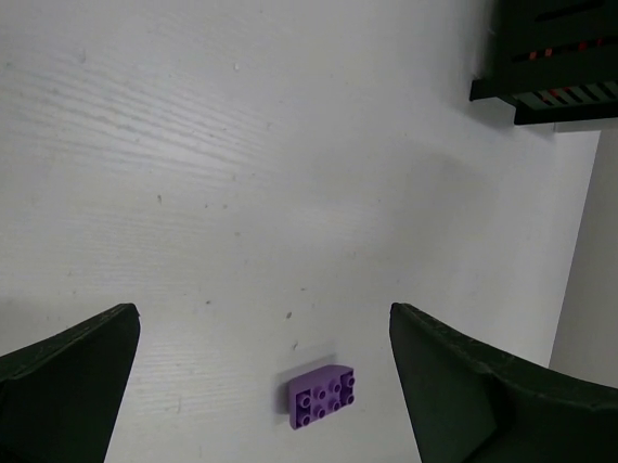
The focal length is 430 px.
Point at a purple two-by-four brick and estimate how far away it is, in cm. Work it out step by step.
Pixel: (319, 393)
Opposite edges: (310, 372), (328, 413)
Size in pixels = √((328 − 310)² + (413 − 372)²) = 45 px
True size ≈ 3.5 cm
Depth = focal length × true size / size in pixels = 430 × 3.5 / 45 = 33.4 cm
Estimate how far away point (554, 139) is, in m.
0.549
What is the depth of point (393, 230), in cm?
37.7
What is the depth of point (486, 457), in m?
0.081
